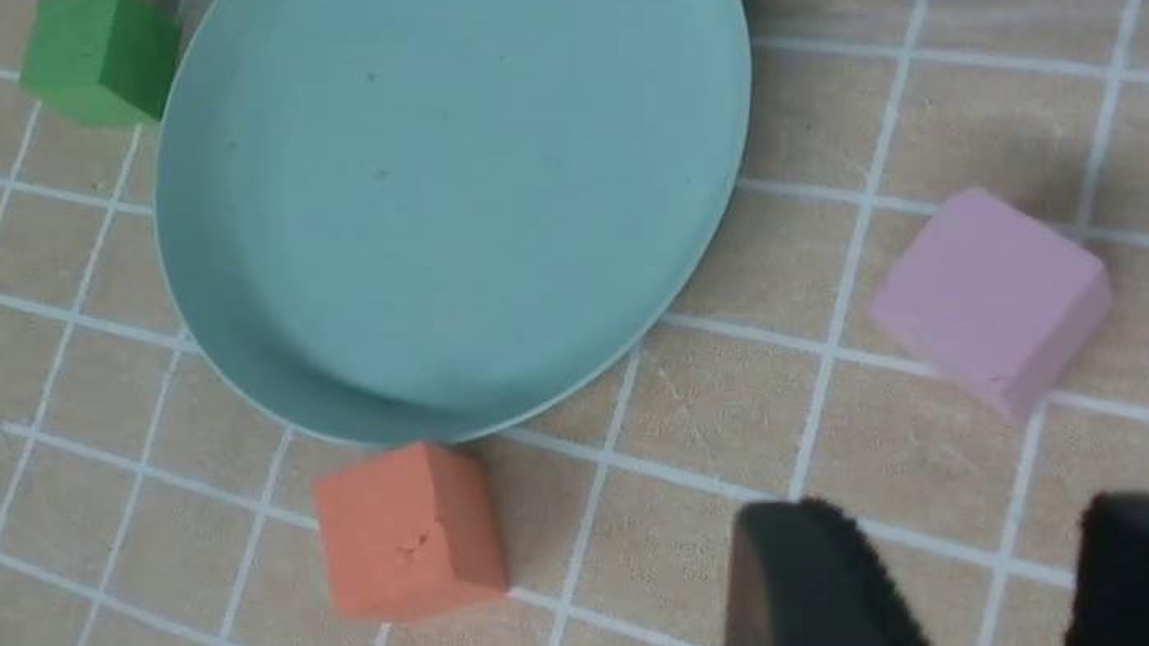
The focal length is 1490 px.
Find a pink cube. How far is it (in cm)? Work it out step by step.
Location: (990, 303)
Endpoints: (912, 243), (1075, 354)
Span in the image = sqrt((1075 - 912)^2 + (354 - 243)^2) = 197 px
True span ≈ 4.2 cm
Distance = focal length * true span / span in the image = 1490 * 4.2 / 197 = 31.8 cm
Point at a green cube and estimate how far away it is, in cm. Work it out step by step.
Location: (106, 40)
Endpoints: (29, 35), (173, 75)
Span in the image = sqrt((173 - 29)^2 + (75 - 35)^2) = 149 px
True span ≈ 4.8 cm
Distance = focal length * true span / span in the image = 1490 * 4.8 / 149 = 48.0 cm
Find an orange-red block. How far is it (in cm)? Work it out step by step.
Location: (413, 553)
Endpoints: (325, 552), (491, 515)
Span in the image = sqrt((491 - 325)^2 + (552 - 515)^2) = 170 px
True span ≈ 4.5 cm
Distance = focal length * true span / span in the image = 1490 * 4.5 / 170 = 39.4 cm
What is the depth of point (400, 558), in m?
0.369
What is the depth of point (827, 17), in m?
0.394
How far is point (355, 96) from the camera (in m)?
0.458
